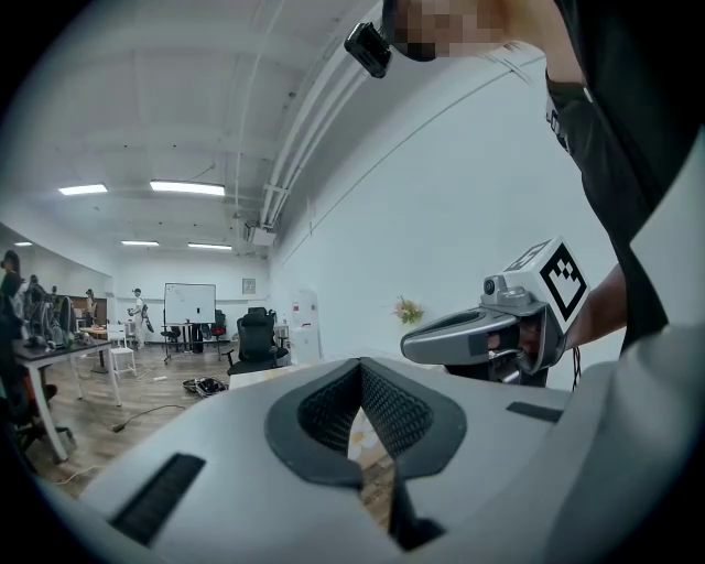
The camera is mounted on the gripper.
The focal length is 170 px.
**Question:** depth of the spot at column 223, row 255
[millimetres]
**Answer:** About 4687 millimetres from the camera.

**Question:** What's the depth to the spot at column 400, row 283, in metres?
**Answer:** Somewhere near 0.983 metres.

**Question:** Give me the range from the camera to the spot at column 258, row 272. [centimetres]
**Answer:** It's about 537.5 centimetres away.

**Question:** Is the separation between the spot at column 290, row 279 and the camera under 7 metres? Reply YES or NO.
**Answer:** YES

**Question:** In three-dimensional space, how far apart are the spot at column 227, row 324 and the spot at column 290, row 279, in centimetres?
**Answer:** approx 356.4 centimetres

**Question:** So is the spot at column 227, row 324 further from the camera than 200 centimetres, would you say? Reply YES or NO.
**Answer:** YES

